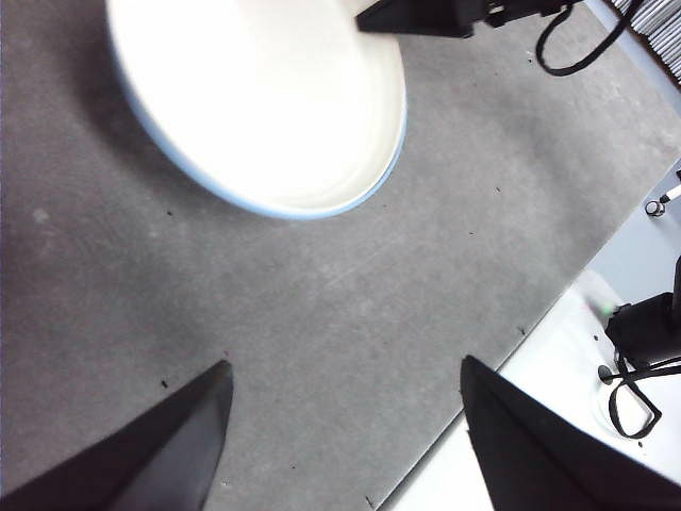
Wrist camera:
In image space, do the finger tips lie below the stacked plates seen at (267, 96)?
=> Yes.
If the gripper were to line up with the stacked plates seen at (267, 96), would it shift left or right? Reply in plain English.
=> I'd say left.
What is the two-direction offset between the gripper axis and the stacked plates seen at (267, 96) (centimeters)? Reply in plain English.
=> It's 5.6 cm to the left and 5.8 cm up.
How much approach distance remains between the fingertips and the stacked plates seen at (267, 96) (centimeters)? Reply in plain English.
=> 23.9 cm ahead.
